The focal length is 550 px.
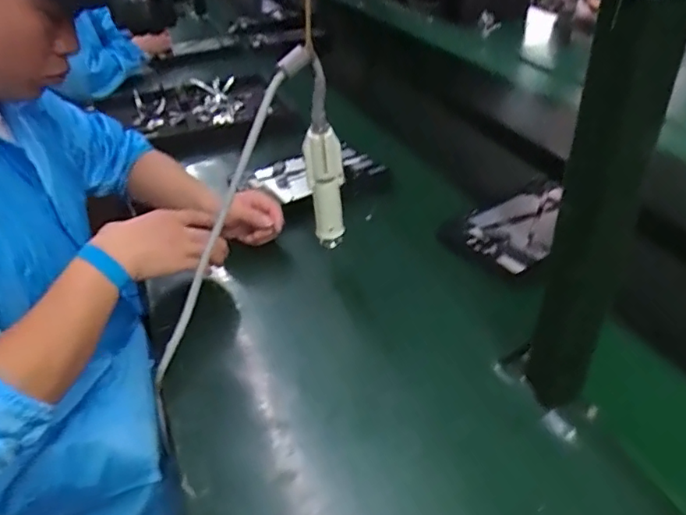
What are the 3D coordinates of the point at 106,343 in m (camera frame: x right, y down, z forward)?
(-0.345, 0.125, 0.800)

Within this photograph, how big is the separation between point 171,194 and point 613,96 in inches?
33.34

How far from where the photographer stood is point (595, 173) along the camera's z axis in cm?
42.8

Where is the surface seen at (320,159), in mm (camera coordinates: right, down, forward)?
(-26, -117, 654)

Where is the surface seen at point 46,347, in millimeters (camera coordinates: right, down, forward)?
(-307, 93, 567)

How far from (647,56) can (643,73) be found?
0.012 m

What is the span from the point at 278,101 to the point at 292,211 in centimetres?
51.6

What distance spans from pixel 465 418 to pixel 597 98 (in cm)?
34.1

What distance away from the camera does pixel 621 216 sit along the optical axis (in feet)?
1.468

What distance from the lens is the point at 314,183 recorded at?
0.670 metres

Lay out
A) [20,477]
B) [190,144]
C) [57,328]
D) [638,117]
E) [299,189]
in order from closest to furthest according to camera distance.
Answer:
[638,117] < [57,328] < [20,477] < [299,189] < [190,144]

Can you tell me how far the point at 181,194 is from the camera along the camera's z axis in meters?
1.068

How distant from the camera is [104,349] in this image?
78.9 cm

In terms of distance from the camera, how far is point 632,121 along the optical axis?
397mm

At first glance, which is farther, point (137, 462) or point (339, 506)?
point (137, 462)

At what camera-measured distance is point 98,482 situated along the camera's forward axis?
74.7 centimetres

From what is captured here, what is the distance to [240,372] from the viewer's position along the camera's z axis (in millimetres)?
616

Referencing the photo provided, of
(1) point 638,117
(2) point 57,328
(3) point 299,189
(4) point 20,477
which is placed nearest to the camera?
(1) point 638,117

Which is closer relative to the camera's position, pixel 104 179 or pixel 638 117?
pixel 638 117

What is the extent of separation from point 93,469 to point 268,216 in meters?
0.416

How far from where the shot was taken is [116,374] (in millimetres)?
771

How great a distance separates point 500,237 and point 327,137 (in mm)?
300
